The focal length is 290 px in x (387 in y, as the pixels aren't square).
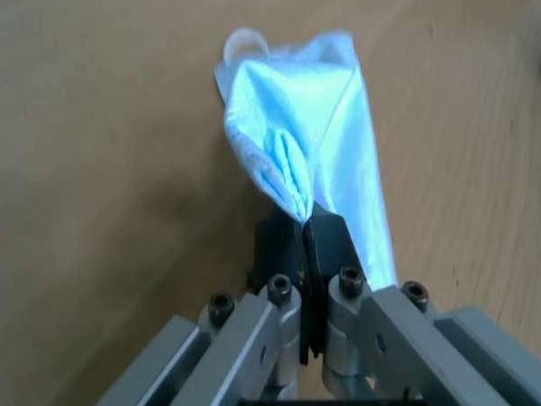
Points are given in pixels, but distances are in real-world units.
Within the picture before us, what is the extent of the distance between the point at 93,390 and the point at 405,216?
15.8 cm

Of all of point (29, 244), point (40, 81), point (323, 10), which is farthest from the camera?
point (323, 10)

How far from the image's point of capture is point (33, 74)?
15.1cm

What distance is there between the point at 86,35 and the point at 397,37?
0.213m

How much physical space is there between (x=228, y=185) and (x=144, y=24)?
4.03 inches

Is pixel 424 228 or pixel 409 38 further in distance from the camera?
pixel 409 38

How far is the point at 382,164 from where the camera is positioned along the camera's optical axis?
169 millimetres

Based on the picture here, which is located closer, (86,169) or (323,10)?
(86,169)

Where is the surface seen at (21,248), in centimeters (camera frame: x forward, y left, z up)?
(11.8, 10.6, -1.5)

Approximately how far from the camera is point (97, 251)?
12.3 cm

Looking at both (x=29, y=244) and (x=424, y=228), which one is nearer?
(x=29, y=244)

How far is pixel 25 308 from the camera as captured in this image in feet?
0.361

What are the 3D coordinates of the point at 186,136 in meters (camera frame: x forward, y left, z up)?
(0.154, 0.045, 0.027)

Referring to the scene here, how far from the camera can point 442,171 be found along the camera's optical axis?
0.175 meters

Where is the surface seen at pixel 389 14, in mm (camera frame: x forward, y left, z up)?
(229, -94, 112)

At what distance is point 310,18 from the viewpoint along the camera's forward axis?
0.211 metres

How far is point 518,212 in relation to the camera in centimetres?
17.3

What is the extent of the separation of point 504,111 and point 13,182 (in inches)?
11.82

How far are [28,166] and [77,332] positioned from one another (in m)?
0.067

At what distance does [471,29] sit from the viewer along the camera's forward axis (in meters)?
0.242

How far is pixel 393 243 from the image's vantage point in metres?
0.149

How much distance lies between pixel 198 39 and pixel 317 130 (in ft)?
0.309

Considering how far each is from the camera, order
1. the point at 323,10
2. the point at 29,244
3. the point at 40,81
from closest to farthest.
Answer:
the point at 29,244 → the point at 40,81 → the point at 323,10
